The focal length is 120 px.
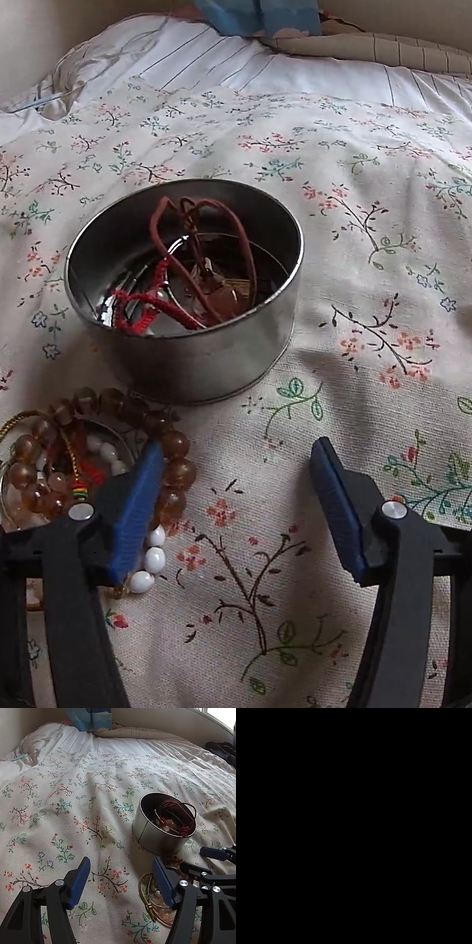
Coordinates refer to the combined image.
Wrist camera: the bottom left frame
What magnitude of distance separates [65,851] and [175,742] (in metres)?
0.89

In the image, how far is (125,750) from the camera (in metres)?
0.51

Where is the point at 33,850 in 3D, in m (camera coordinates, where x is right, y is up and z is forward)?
(-0.123, -0.035, 0.141)

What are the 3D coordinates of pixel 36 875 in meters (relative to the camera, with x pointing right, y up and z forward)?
(-0.108, -0.065, 0.122)

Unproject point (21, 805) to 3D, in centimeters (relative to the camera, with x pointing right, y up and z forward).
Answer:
(-20.3, 4.3, 19.2)

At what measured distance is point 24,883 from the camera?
0.10 m

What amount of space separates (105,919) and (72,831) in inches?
5.48

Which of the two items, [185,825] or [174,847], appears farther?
[185,825]

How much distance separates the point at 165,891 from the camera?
7.5 cm

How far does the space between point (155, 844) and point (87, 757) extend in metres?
0.41

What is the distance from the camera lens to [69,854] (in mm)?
165

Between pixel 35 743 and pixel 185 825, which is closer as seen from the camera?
pixel 185 825

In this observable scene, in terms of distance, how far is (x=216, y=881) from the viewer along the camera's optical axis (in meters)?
0.09

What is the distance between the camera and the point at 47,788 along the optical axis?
0.884ft

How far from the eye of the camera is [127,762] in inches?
14.39

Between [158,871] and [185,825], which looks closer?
[158,871]

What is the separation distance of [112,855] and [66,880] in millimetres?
83

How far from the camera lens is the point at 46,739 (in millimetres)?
403

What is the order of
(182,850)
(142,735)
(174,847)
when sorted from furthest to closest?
1. (142,735)
2. (182,850)
3. (174,847)

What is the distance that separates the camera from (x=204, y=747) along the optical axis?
767mm

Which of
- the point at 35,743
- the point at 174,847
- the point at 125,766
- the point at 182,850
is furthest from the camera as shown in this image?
the point at 35,743

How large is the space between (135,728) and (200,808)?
2.700 feet

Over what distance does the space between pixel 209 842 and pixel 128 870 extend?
0.17 metres
